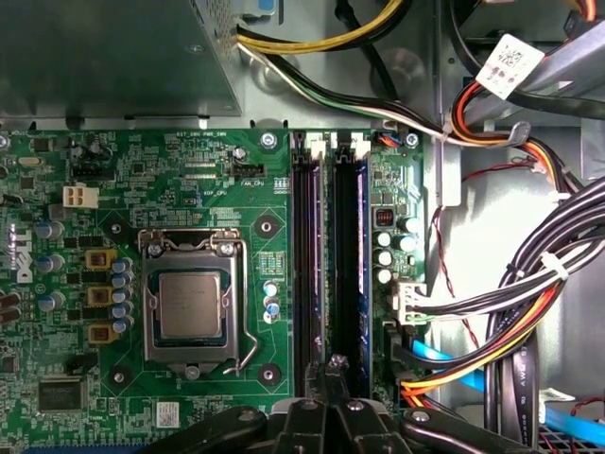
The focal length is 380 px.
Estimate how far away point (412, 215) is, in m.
0.190
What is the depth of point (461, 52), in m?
0.132
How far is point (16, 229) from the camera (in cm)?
18.5
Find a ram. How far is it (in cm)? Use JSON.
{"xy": [362, 256], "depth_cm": 17.3}
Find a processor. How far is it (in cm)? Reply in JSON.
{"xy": [192, 305], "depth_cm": 18.3}
